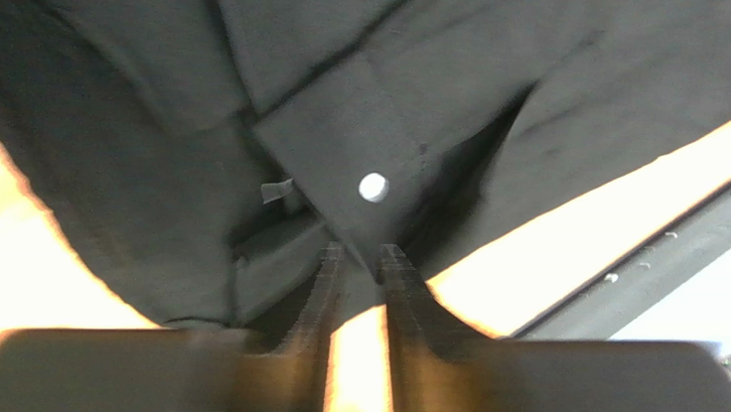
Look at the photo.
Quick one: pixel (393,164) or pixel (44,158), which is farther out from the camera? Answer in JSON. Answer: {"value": "pixel (393,164)"}
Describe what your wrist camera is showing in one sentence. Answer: A dark, folded piece of fabric with a small round white button or snap lies on a bright surface, with the gripper's blurry fingers in the foreground.
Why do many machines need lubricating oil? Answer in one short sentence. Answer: It reduces friction and wear between moving parts.
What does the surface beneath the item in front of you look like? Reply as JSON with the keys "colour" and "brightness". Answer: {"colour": "pale cream to orange", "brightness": "very bright"}
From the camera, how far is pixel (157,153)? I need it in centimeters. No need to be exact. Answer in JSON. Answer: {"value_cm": 16}
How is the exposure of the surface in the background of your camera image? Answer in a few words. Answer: Very bright and overexposed
